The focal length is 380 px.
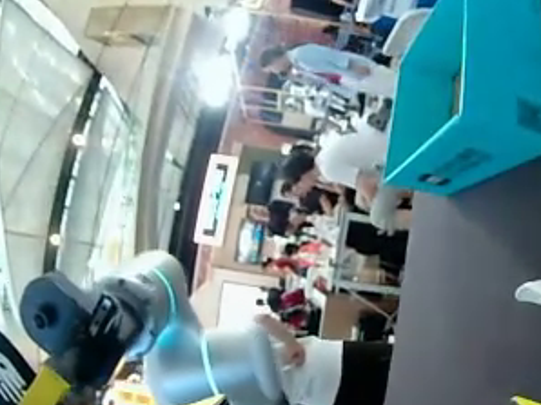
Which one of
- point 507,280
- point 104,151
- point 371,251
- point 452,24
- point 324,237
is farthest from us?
point 104,151

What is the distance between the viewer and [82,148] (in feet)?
18.051

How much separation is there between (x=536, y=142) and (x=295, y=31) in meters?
6.608

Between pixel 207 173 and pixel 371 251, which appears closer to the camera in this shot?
pixel 371 251

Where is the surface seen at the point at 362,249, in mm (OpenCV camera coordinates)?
(685, 352, 2788)

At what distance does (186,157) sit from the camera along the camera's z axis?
700.8cm

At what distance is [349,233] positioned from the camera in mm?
2819

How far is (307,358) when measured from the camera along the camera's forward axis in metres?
1.589

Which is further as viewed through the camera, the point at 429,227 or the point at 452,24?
the point at 429,227

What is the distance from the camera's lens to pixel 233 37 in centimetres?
643.1

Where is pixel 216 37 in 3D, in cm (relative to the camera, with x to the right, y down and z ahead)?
(-109.2, -295.3, 641.2)

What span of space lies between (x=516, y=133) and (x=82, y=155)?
6.147 metres

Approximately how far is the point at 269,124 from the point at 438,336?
6.363m

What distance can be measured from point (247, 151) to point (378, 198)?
4.430 meters

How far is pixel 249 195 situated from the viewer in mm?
6631

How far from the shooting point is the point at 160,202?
6.837 metres

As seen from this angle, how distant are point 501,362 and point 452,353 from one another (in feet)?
0.529

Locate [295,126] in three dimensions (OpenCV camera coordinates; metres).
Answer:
(0.389, -1.333, 6.618)

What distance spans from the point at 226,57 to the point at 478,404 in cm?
688.8

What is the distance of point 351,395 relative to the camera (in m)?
1.530

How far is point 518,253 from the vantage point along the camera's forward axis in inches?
17.13

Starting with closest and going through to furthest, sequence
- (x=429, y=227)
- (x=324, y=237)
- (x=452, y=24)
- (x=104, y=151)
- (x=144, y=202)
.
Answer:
(x=452, y=24)
(x=429, y=227)
(x=324, y=237)
(x=104, y=151)
(x=144, y=202)

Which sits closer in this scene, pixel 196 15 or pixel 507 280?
pixel 507 280
